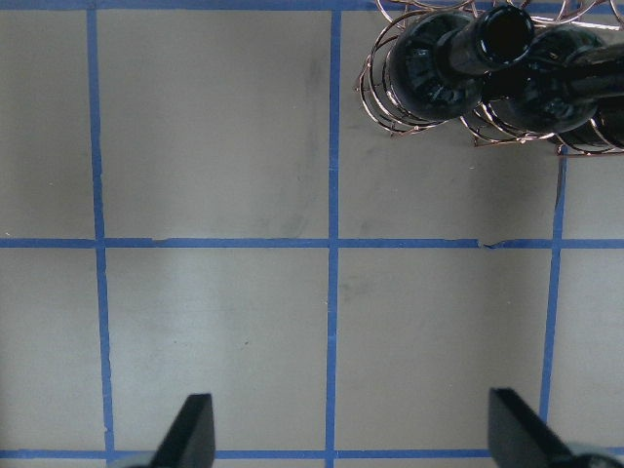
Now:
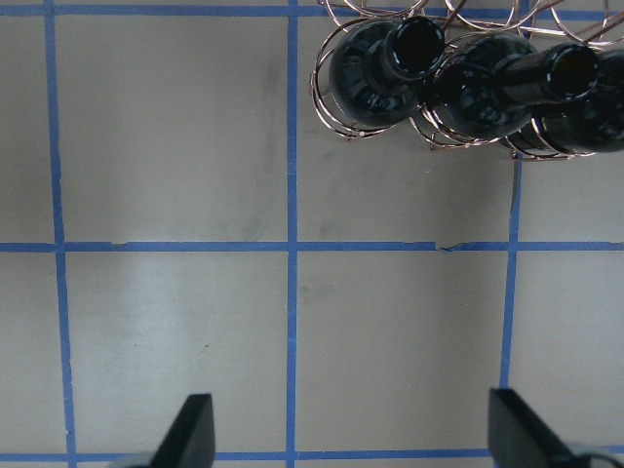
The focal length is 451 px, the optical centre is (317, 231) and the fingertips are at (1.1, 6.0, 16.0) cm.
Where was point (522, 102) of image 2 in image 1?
[592, 95]
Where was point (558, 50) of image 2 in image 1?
out of view
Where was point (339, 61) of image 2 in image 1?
[401, 54]
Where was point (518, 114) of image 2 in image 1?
[584, 108]
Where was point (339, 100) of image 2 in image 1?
[399, 93]
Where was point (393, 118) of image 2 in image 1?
[453, 112]
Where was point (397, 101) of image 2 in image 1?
[460, 94]
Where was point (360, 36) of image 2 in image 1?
[422, 29]
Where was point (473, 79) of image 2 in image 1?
[537, 72]
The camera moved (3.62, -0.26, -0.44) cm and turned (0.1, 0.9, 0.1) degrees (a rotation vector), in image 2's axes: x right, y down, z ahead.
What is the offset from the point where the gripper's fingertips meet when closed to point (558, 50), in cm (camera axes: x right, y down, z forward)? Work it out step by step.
Match in image 1: out of view, so can't triangulate
Estimated depth ~ 21.8 cm
Right of the camera = (x - centre x) * depth / focal length = (558 - 317) * 21.8 / 451 = 11.6 cm
Down from the camera = (y - centre y) * depth / focal length = (50 - 231) * 21.8 / 451 = -8.7 cm
From the fingertips = (right, down, depth) - fingertips = (11.6, -8.7, 21.8) - (1.1, 6.0, 16.0) = (10.5, -14.7, 5.8) cm
Between the fingers? no
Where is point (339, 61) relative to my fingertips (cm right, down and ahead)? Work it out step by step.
Match in image 1: (401, 54)
Lens distortion: small
Without the rotation = (401, 54) rotated by (-0.1, -0.9, -0.1) degrees = (393, 55)
Disparity in x = 393 - 339 = 54 px
Pixels from centre = 393 - 317 = 76 px
Depth = (focal length * move right - pixels from centre * move ahead) / disparity = (451 * 3.62 - 76 * (-0.44)) / 54 = (1632.62 - (-33.44)) / 54 = 1666.06 / 54 = 30.9 cm
Right of the camera = (x - centre x) * depth / focal length = (339 - 317) * 30.9 / 451 = 1.5 cm
Down from the camera = (y - centre y) * depth / focal length = (61 - 231) * 30.9 / 451 = -11.6 cm
From the fingertips = (right, down, depth) - fingertips = (1.5, -11.6, 30.9) - (1.1, 6.0, 16.0) = (0.4, -17.6, 14.9) cm
Between the fingers? no
